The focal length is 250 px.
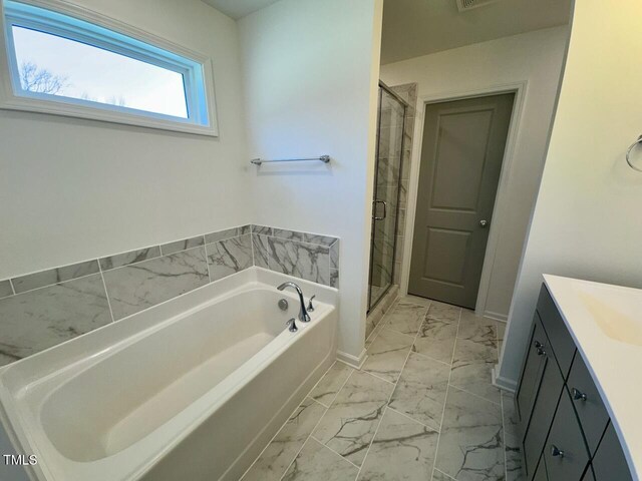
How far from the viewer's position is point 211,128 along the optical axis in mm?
1730

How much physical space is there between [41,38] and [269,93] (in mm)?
1100

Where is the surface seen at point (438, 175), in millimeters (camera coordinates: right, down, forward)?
(1125, -618, 2404)

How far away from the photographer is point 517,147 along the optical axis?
78.2 inches

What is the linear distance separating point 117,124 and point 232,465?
1756 mm

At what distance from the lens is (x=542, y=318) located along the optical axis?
1147 millimetres

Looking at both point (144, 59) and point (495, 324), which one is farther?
point (495, 324)

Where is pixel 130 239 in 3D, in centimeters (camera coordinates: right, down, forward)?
(-108, 0, 144)

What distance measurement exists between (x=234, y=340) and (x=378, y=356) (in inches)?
43.6

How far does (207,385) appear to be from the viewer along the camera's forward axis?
5.16 ft

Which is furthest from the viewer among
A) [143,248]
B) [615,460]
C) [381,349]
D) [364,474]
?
[381,349]

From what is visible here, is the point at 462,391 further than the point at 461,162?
No

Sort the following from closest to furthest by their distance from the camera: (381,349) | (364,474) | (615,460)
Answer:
(615,460) < (364,474) < (381,349)

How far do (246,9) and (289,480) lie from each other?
2677mm

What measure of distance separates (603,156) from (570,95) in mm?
315

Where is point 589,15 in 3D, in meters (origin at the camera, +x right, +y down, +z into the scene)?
(1.15, -0.96, 1.08)

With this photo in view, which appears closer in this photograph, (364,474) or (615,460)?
(615,460)

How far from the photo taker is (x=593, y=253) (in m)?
1.23

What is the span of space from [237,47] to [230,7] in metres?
0.22

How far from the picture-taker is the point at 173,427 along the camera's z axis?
3.02ft

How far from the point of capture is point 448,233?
8.17 ft

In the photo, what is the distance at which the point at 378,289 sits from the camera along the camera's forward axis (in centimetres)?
248

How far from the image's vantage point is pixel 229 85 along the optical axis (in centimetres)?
181
